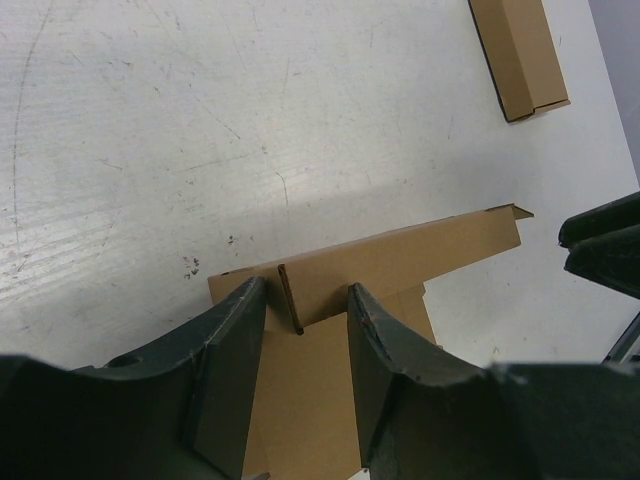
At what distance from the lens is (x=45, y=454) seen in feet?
0.122

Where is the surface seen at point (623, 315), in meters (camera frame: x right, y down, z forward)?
(0.379, 0.088, 0.482)

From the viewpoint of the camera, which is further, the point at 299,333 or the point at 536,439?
the point at 299,333

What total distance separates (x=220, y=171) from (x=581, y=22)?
0.551 meters

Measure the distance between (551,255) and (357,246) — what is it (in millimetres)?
330

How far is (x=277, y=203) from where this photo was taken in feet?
0.763

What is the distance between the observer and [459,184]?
0.329 meters

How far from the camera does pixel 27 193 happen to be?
166 mm

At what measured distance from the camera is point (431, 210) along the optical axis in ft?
1.004

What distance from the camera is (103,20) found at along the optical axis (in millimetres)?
190

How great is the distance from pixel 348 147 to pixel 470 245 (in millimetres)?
112

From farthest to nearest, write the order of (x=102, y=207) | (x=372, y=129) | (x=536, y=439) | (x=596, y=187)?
(x=596, y=187)
(x=372, y=129)
(x=102, y=207)
(x=536, y=439)

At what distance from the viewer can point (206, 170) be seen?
211 mm

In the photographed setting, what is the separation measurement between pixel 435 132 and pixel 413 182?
2.12 inches

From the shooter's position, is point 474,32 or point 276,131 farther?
point 474,32

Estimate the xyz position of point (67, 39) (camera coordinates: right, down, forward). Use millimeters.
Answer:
(-116, -95, 181)

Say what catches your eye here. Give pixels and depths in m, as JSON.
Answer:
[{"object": "paper box", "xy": [400, 262], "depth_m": 0.168}]

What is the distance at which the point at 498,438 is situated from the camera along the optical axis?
32 mm
